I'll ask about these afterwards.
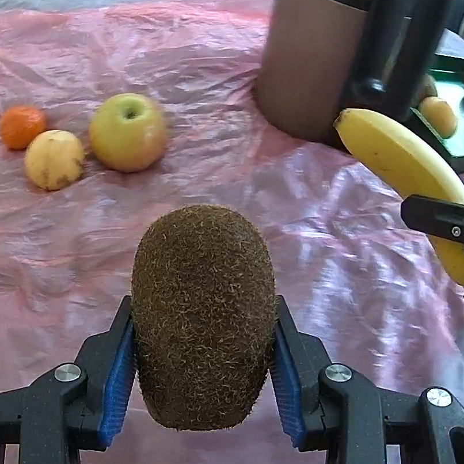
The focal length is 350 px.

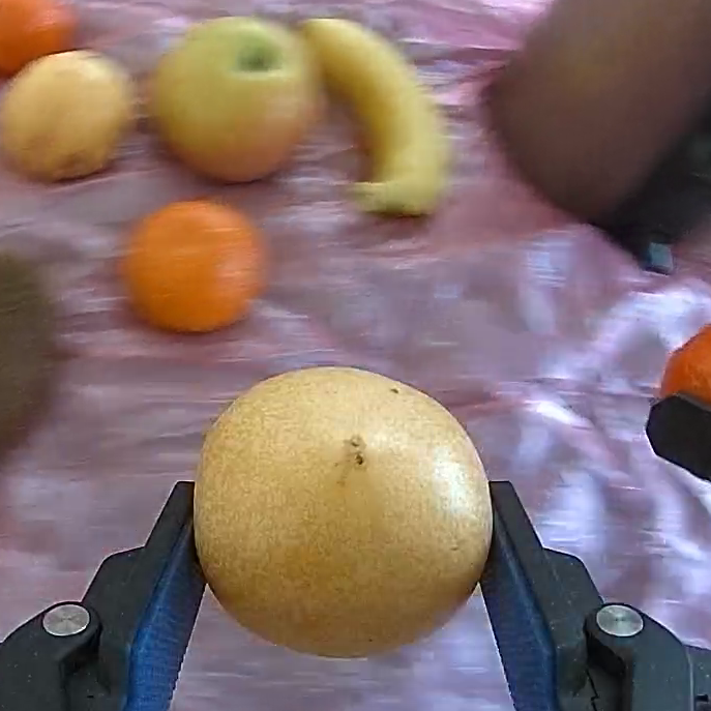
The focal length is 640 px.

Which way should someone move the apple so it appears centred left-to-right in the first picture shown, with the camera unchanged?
right
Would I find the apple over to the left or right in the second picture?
left
